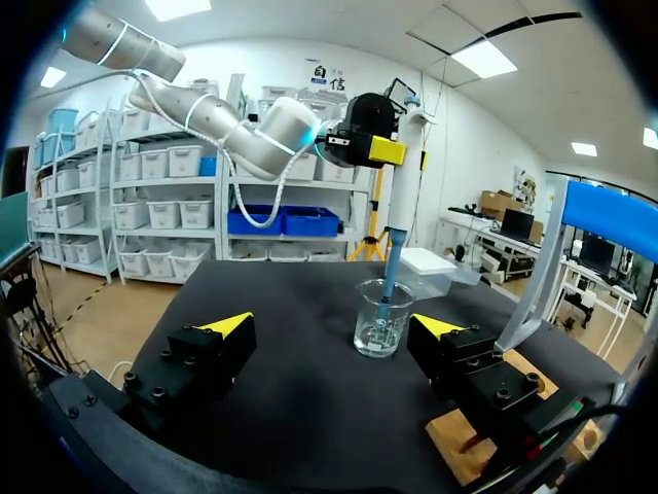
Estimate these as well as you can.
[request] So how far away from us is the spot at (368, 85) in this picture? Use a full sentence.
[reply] In this image, the depth of the spot at (368, 85) is roughly 6.3ft.
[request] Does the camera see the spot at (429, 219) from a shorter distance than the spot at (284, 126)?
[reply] No
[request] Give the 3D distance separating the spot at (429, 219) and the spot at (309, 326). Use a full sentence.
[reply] The distance separating the spot at (429, 219) and the spot at (309, 326) is roughly 8.6ft.
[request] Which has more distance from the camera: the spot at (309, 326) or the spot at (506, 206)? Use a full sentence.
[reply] Of the two, the spot at (506, 206) and the spot at (309, 326), the farther is the spot at (506, 206).
